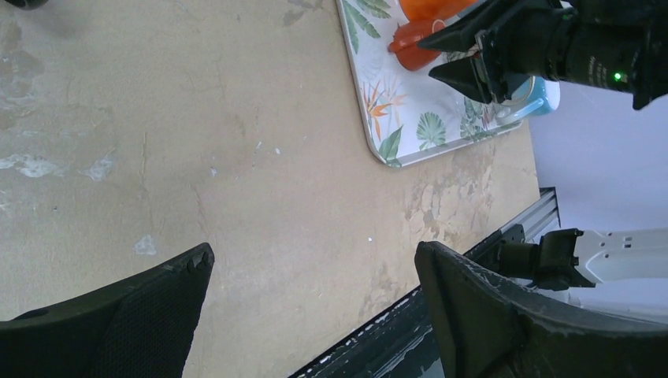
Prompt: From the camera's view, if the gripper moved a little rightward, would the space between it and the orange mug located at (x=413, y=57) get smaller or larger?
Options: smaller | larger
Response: smaller

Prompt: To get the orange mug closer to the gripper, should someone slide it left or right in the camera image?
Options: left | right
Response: left

